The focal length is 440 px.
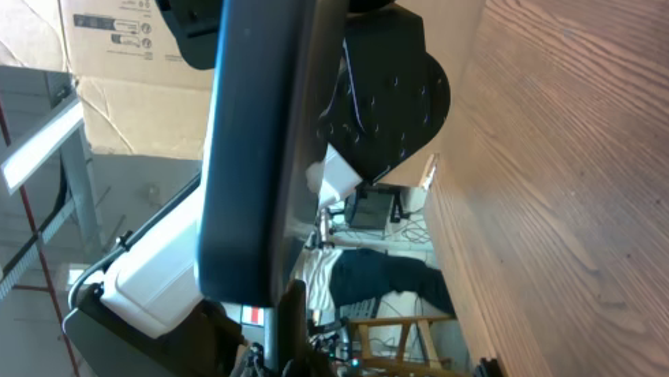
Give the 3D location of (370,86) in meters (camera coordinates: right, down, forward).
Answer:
(0.016, -0.048, 0.212)

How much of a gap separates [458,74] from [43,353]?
4.921 metres

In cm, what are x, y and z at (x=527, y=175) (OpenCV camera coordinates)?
(21.6, -1.4, 51.7)

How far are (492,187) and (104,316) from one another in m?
0.489

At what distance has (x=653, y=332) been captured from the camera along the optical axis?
33.0 cm

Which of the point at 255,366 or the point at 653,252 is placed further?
the point at 653,252

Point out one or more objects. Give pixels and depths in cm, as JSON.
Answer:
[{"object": "printed cardboard box", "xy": [124, 30], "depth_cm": 71.1}]

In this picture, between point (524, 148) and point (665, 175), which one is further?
point (524, 148)

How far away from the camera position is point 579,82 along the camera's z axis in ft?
1.477

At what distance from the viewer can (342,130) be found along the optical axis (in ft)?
0.725

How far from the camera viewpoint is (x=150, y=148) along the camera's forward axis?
80.6cm

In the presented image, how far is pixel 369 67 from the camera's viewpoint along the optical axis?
8.22 inches

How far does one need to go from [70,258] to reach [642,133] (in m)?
4.980

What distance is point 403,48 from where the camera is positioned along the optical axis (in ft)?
0.679

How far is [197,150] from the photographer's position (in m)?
0.806

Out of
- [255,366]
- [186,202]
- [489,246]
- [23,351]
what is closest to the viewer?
[255,366]

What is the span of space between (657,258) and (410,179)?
0.517m

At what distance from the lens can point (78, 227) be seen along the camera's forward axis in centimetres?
436.6
